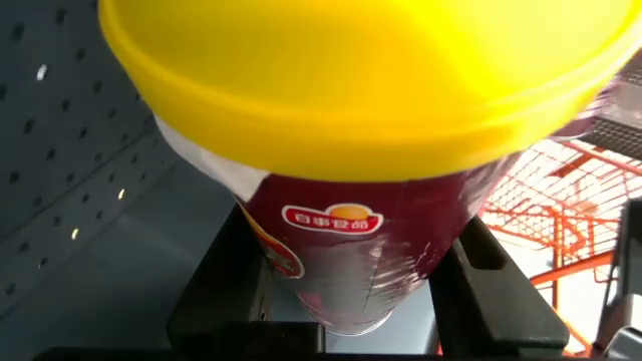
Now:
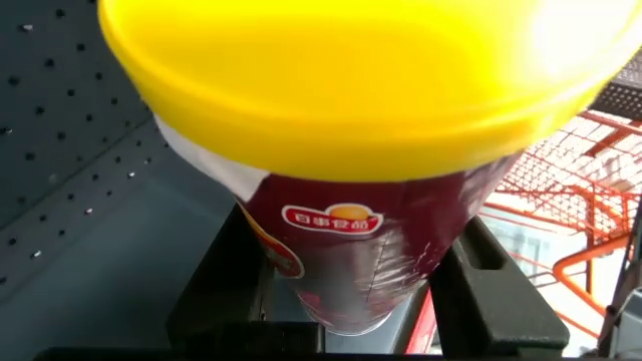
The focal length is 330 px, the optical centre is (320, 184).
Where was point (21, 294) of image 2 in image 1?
out of view
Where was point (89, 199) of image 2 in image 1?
[76, 222]
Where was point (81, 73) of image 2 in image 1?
[78, 84]
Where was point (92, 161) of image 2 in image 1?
[83, 181]
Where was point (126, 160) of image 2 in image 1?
[120, 178]
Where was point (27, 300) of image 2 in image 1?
out of view
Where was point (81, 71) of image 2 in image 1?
[78, 82]
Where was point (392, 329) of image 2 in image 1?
out of view
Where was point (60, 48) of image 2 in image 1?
[56, 56]
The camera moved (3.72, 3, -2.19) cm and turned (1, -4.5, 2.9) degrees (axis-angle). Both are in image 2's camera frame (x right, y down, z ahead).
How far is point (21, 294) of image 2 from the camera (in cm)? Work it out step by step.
In image 1: out of view, so can't triangulate
Estimated depth ≈ 26.4 cm
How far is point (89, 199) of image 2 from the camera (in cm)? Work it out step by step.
In image 1: (76, 222)
Lens distortion: small
With the camera's turn undone = (76, 222) rotated by (-1, 4.5, -2.9) degrees = (116, 237)
Parallax in y = 237 - 199 = 38 px
Pixels from centre = 237 - 184 = 53 px
Depth = (focal length × move down - pixels from centre × move ahead) / parallax = (330 × 3 - 53 × (-2.19)) / 38 = (990 - (-116.07)) / 38 = 1106.07 / 38 = 29.1 cm
